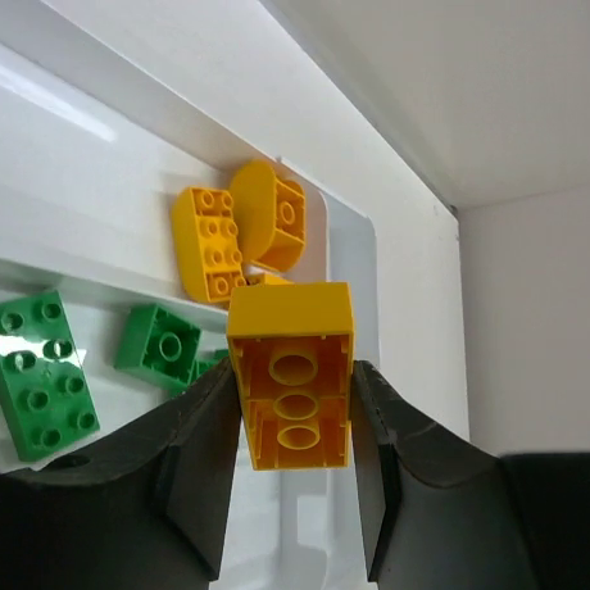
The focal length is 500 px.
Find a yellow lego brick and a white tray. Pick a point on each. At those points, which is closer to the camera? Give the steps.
Yellow lego brick: pixel (205, 230), depth ≈ 27.0 cm
White tray: pixel (40, 189), depth ≈ 21.7 cm
Comparison: 21.7 < 27.0
Closer: white tray
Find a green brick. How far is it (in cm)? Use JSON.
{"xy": [28, 346], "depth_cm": 19.6}
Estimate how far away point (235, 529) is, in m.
0.295
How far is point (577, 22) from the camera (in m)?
0.437
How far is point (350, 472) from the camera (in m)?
0.393
